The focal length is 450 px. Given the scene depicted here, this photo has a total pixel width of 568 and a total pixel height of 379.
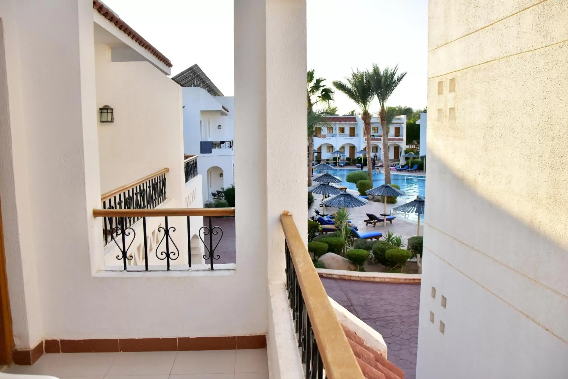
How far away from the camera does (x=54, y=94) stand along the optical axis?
10.3ft

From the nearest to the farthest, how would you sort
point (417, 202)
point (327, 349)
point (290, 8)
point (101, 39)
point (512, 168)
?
point (327, 349)
point (290, 8)
point (512, 168)
point (101, 39)
point (417, 202)

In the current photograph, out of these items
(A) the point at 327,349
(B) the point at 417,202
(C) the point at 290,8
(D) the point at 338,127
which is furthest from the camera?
(D) the point at 338,127

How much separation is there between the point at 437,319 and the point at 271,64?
4.43m

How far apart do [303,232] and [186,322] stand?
1.15 m

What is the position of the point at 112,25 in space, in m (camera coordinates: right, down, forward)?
(-2.28, -2.19, 6.04)

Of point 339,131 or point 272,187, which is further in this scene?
point 339,131

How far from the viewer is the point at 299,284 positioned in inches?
74.8

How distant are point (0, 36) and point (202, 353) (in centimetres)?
254

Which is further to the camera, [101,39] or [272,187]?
[101,39]

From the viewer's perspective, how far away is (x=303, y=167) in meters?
3.00

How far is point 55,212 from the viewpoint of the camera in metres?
3.25

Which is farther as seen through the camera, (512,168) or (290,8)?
(512,168)

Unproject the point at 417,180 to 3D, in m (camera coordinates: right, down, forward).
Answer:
(10.97, -0.77, 37.09)

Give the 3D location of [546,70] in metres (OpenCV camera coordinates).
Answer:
(2.14, -0.97, 3.70)

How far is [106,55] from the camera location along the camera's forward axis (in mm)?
7297

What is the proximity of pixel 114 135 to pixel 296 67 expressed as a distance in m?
5.34

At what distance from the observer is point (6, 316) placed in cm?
311

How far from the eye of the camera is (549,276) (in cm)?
362

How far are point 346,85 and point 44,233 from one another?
75.3ft

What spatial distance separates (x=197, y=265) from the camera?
351cm

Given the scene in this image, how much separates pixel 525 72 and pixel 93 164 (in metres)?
3.69

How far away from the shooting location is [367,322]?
8.93m
